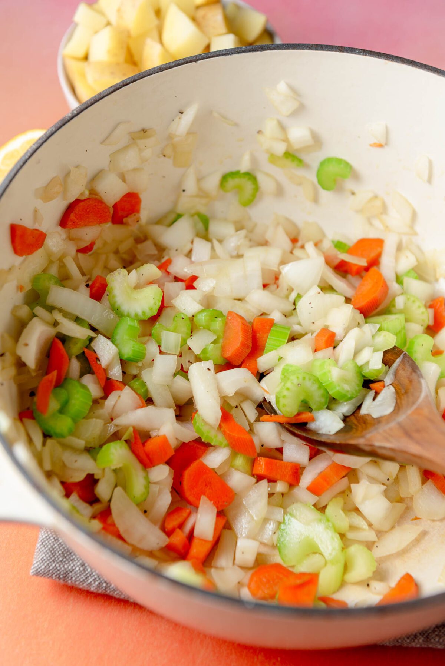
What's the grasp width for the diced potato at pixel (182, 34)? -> ~21 millimetres
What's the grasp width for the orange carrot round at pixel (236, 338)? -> ~13 millimetres
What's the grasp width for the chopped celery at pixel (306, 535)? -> ~28 millimetres
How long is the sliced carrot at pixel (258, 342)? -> ~27 millimetres
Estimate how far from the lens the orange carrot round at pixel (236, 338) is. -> ~432 millimetres
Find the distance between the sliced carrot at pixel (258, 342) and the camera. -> ~443 millimetres
